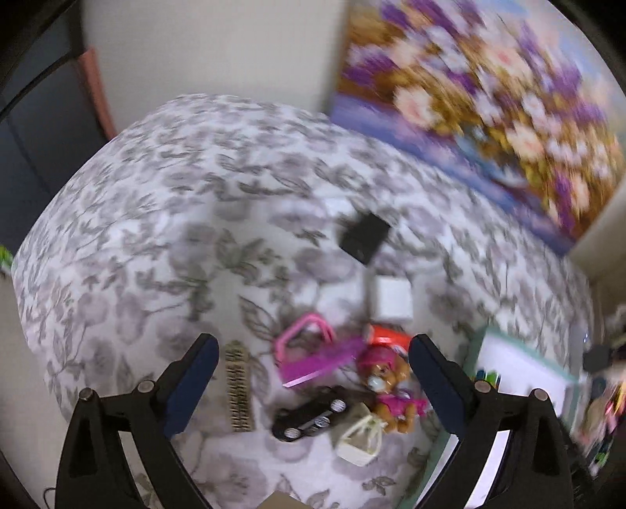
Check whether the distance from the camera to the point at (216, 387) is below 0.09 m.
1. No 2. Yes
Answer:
1
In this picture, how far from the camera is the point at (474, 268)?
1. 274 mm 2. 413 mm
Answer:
1
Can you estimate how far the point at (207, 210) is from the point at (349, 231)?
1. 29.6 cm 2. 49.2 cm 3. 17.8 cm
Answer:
3
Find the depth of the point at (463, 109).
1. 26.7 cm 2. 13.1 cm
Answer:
1
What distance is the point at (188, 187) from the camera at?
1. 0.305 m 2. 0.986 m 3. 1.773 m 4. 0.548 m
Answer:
1
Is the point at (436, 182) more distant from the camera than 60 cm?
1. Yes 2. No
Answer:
2
